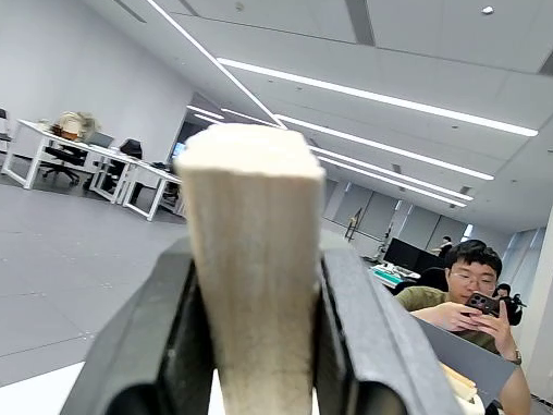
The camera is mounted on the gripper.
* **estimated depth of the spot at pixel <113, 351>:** 5.6cm.
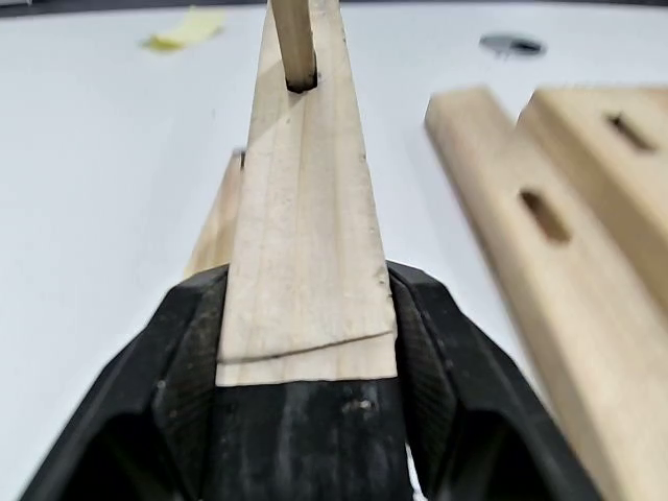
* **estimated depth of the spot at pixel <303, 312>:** 7.2cm.
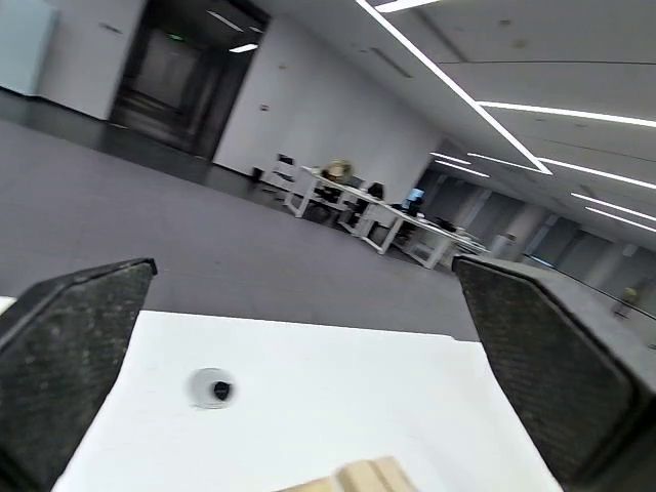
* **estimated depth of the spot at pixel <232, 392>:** 37.2cm.
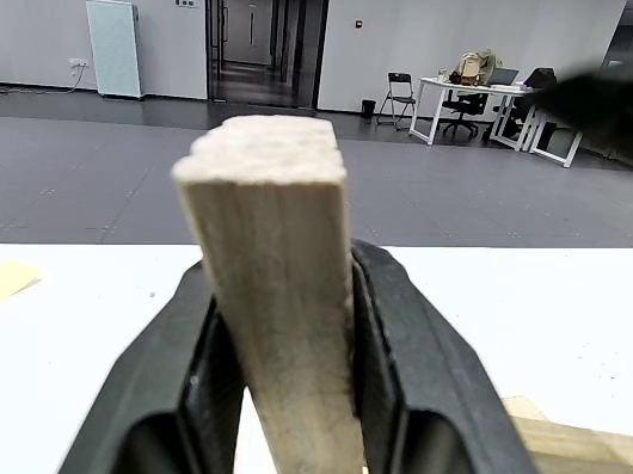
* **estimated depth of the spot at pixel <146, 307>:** 31.6cm.
